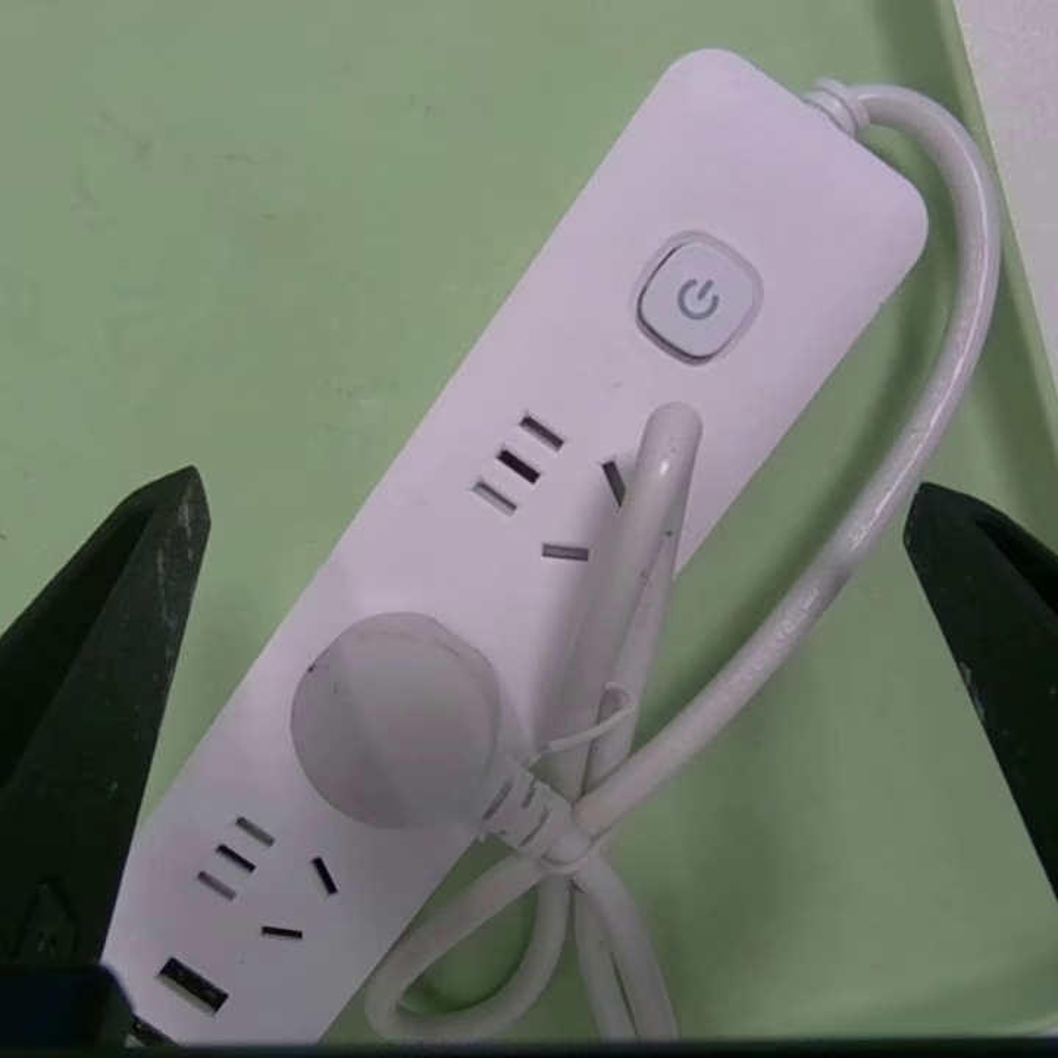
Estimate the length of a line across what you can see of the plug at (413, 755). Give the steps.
Actual size ≈ 3.1 cm
Edges: (329, 801), (501, 709)
Apparent size = √((501 − 329)² + (801 − 709)²) = 195 px
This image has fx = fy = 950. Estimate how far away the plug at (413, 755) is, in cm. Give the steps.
Depth = focal length × actual size / apparent size = 950 × 3.1 / 195 = 15.1 cm
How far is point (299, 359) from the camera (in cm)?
18.2
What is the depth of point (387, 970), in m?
0.169
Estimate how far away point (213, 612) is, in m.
0.191
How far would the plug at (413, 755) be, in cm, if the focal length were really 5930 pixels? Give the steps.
Depth = focal length × actual size / apparent size = 5930 × 3.1 / 195 = 94.3 cm
